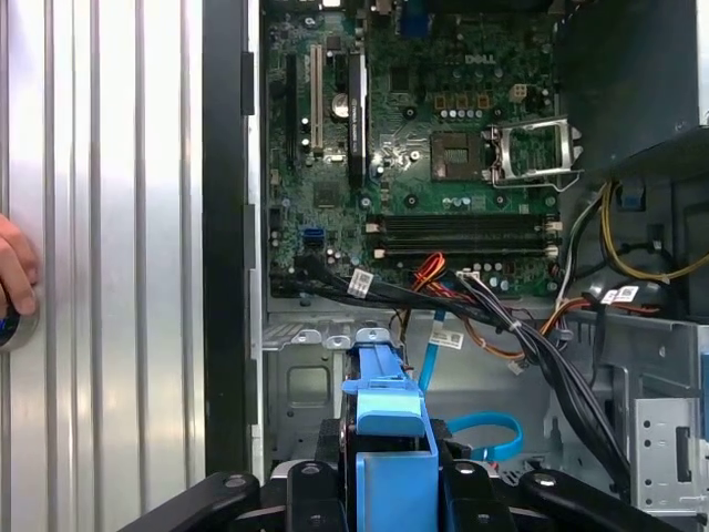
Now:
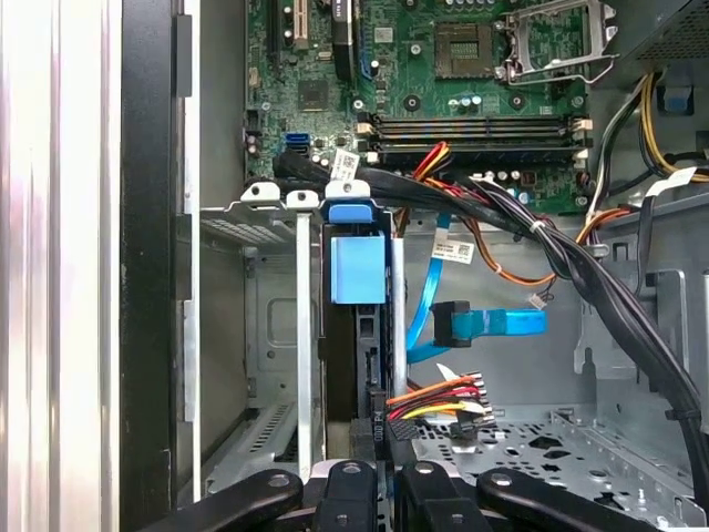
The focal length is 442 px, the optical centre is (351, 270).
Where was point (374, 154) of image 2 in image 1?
[381, 251]
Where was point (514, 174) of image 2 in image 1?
[497, 266]
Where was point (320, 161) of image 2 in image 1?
[334, 253]
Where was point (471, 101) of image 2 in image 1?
[461, 202]
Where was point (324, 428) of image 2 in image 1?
hidden
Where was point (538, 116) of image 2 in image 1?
[518, 213]
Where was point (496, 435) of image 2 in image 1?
hidden
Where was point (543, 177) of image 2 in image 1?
[521, 266]
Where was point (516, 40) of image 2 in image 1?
[500, 149]
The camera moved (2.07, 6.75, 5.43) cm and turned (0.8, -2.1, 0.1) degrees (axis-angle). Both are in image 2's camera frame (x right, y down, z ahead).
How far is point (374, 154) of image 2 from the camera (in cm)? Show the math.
In image 1: (381, 251)
Lens distortion: small
With the camera's turn undone = (381, 251) rotated by (-0.8, 2.1, -0.1) degrees = (397, 257)
Shift in y = 257 - 154 = 103 px
Pixels from centre = 257 - 270 = -13 px
Depth = (focal length * move down - pixels from centre * move ahead) / shift = (442 * 6.75 - (-13) * 5.43) / 103 = (2983.5 - (-70.59)) / 103 = 3054.09 / 103 = 29.7 cm
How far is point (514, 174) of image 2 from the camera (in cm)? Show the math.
In image 1: (497, 266)
Lens distortion: small
With the camera's turn undone = (497, 266) rotated by (-0.8, 2.1, -0.1) degrees = (515, 272)
Shift in y = 272 - 174 = 98 px
Pixels from centre = 272 - 270 = 2 px
Depth = (focal length * move down - pixels from centre * move ahead) / shift = (442 * 6.75 - 2 * 5.43) / 98 = (2983.5 - 10.86) / 98 = 2972.64 / 98 = 30.3 cm
